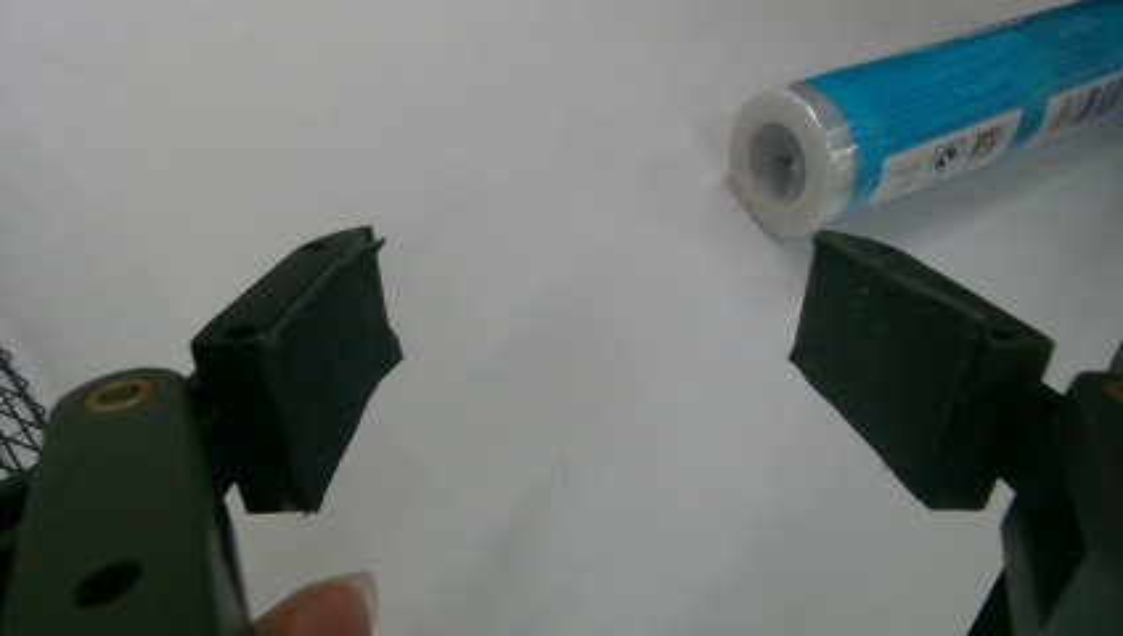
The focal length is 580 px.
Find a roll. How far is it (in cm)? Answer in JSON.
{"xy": [930, 112], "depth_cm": 21.7}
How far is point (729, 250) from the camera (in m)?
0.24
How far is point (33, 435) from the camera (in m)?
0.18
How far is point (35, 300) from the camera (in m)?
0.20
